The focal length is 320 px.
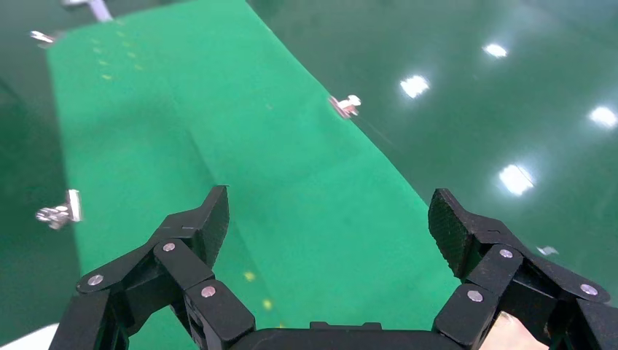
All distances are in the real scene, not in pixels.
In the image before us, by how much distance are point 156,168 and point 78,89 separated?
0.36 metres

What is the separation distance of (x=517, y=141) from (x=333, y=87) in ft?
1.34

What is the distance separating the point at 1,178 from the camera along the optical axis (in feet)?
2.19

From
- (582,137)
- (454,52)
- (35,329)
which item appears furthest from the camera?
(454,52)

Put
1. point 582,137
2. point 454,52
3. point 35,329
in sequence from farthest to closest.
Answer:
1. point 454,52
2. point 582,137
3. point 35,329

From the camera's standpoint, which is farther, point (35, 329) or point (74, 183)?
point (74, 183)

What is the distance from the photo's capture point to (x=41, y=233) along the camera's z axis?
0.60 m

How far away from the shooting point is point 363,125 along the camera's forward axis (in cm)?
68.7

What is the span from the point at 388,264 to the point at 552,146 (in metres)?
0.43

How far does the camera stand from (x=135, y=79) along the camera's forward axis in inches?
31.44

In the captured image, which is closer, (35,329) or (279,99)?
(35,329)

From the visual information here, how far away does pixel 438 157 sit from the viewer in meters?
0.64

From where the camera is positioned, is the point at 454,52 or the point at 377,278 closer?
the point at 377,278

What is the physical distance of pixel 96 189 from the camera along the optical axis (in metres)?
0.63

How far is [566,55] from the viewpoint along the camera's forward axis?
76.1 centimetres

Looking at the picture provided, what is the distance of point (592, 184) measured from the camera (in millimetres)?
586

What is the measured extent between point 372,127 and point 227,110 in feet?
1.08

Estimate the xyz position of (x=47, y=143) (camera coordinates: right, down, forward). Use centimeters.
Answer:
(-58.9, -7.9, 70.3)

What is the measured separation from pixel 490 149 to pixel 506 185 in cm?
8.3

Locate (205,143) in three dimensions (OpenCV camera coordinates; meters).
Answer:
(-0.226, -0.075, 0.679)

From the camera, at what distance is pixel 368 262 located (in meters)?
0.53

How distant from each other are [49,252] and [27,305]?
9.1 cm

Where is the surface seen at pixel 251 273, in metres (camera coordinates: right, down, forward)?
(-0.099, 0.159, 0.531)
